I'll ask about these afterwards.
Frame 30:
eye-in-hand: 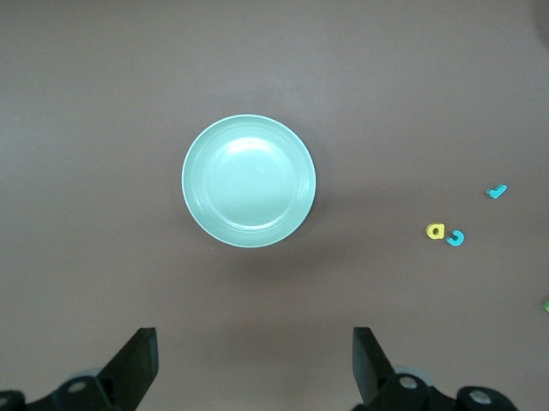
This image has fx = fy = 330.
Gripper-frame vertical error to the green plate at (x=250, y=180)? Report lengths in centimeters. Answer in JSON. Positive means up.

{"up_cm": 7.6}

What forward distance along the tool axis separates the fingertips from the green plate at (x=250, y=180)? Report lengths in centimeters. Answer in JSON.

{"answer_cm": 35.1}

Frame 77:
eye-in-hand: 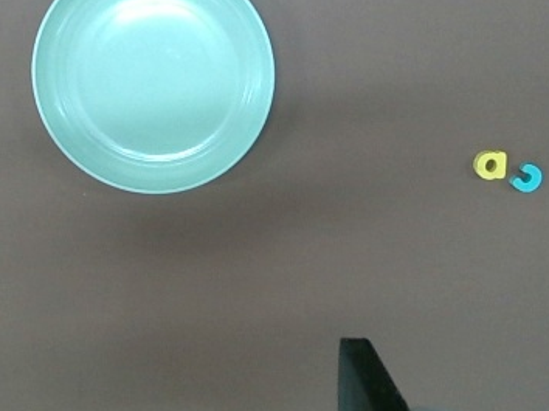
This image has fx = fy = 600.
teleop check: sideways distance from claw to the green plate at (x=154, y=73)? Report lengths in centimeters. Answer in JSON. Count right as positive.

{"right_cm": -3.0}

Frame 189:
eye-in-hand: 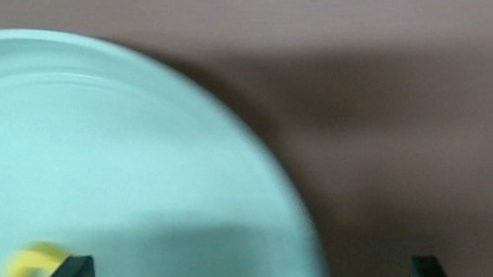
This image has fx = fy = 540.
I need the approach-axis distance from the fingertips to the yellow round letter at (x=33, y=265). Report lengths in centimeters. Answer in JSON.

{"answer_cm": 3.3}

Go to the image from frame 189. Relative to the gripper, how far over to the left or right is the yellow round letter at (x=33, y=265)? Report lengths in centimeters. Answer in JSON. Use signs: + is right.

{"right_cm": -8.5}

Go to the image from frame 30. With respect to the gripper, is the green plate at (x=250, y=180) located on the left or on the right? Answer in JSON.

{"answer": "left"}

